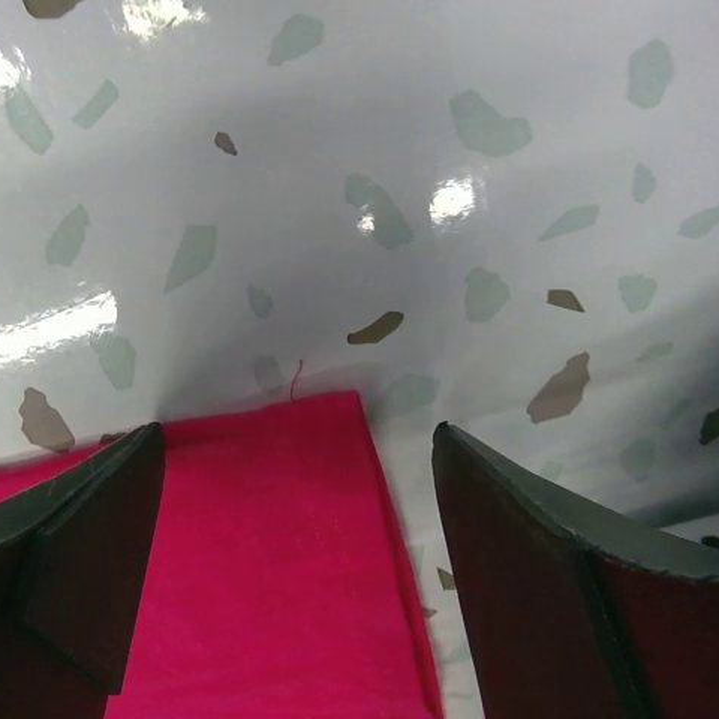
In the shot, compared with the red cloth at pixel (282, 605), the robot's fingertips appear higher.
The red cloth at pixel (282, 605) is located 7 centimeters from the end effector's fingertips.
